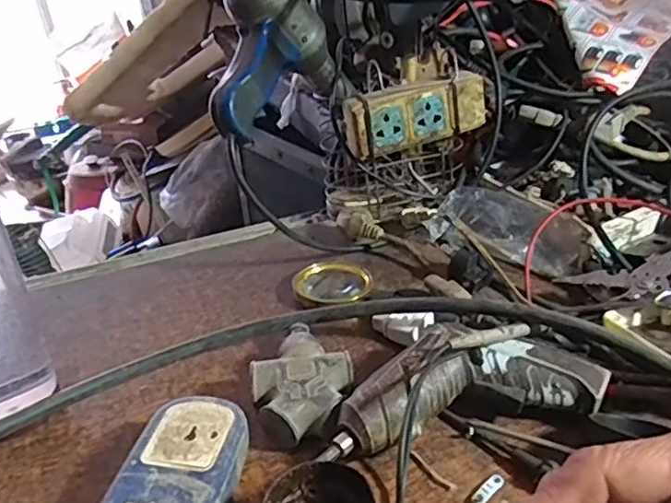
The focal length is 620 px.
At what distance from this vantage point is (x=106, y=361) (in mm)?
476

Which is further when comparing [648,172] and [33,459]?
[648,172]

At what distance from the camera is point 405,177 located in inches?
25.52

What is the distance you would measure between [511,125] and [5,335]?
0.51 metres

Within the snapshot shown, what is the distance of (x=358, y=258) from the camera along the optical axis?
586 millimetres

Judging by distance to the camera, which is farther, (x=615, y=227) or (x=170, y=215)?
(x=170, y=215)

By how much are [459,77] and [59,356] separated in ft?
1.38

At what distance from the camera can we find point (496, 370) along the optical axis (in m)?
0.40

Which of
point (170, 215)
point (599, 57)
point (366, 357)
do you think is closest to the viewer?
point (366, 357)

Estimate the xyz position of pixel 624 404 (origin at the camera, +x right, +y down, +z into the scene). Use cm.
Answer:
(19.5, 10.3, 41.5)

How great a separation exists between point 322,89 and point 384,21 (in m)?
0.09

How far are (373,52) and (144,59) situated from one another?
1.22 meters

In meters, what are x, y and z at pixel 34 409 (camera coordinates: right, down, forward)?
(-0.194, 0.102, 0.404)

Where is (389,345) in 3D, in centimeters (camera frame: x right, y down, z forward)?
(4.2, 7.2, 47.7)

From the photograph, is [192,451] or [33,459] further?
[33,459]

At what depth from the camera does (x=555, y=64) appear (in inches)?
27.36

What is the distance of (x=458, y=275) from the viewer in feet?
1.74

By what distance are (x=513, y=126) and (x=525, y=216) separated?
13.4cm

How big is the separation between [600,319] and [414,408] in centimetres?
17.9

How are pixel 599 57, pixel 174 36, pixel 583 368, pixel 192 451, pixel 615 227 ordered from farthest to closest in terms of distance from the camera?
pixel 174 36
pixel 599 57
pixel 615 227
pixel 583 368
pixel 192 451

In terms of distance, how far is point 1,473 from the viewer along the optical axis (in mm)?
387

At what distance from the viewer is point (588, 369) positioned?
1.291ft

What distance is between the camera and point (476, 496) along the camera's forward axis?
354 mm
